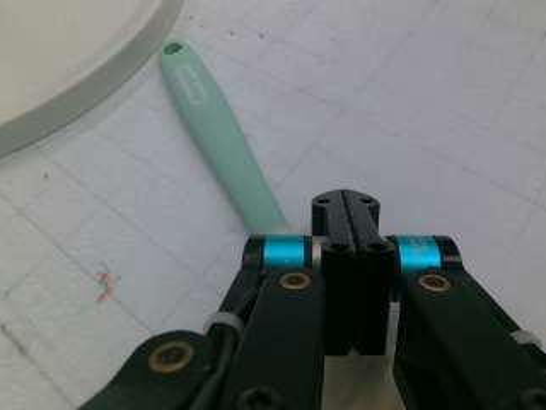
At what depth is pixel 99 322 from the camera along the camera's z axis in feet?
0.360

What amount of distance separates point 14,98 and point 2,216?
0.150 ft

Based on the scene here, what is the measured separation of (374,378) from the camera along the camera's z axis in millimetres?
91

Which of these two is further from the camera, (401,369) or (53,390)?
(53,390)

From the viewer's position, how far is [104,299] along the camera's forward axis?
11.3 cm

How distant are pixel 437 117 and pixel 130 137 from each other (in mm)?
113

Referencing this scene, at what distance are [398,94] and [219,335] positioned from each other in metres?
0.112

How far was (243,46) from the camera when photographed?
160 millimetres

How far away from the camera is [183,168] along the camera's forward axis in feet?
0.434

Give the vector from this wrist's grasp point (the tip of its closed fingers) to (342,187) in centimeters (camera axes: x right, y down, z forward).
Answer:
(0.2, -1.2, 0.8)

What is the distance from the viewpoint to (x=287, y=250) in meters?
0.079

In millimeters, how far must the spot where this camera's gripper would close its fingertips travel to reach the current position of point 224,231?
36

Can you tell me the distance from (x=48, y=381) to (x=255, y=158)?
3.44 inches

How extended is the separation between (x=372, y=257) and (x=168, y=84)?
0.382ft

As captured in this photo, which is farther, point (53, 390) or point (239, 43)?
point (239, 43)

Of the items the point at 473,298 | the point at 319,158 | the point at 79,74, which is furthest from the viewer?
the point at 79,74

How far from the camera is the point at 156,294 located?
11.1 cm

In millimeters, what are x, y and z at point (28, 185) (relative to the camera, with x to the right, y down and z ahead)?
(-87, -7, 139)

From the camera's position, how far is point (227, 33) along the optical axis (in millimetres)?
166

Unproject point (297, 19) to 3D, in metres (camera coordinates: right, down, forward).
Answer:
(0.011, -0.083, 0.165)

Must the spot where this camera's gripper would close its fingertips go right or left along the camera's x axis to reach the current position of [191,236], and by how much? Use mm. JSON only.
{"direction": "left", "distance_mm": 45}

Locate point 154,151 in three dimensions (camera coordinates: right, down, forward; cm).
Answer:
(-4.3, -2.0, 13.8)

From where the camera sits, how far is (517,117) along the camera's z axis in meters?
0.122

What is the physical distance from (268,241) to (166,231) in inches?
2.05

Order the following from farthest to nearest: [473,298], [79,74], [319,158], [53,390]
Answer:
[79,74], [319,158], [53,390], [473,298]

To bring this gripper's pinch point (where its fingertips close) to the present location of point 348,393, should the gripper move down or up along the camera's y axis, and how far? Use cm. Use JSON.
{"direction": "down", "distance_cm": 4.1}

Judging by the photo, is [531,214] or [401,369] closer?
[401,369]
